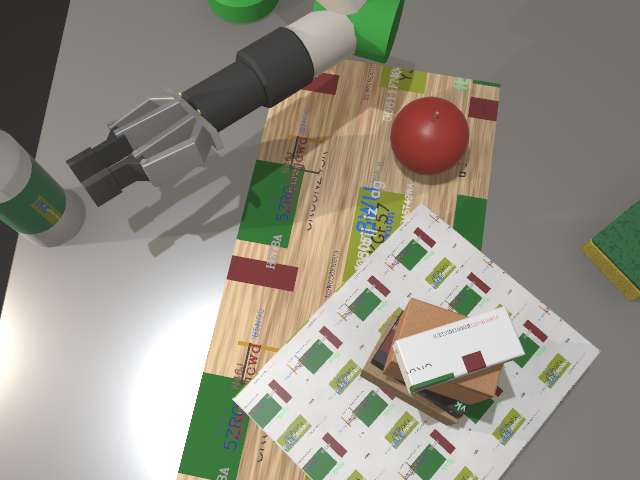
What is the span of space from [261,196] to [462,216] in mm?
208

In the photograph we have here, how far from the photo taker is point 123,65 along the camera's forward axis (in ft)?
2.312

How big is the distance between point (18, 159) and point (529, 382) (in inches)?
17.95

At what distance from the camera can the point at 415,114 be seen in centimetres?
60.1

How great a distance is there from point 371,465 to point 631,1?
0.603m

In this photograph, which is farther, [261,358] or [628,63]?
[628,63]

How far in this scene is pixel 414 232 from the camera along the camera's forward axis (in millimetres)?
553

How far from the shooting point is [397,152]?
2.030 feet

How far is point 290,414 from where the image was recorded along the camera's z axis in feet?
1.651

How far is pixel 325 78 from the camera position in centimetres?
69.5

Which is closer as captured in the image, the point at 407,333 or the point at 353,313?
the point at 407,333

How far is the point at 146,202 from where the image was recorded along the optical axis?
0.650 metres

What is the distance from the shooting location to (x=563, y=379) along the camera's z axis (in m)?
0.510

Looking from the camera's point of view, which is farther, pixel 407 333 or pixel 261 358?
pixel 261 358

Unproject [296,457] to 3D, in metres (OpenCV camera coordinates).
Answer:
(-0.018, 0.171, 0.493)

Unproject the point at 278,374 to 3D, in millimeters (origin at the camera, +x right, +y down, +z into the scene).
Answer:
(-34, 110, 514)
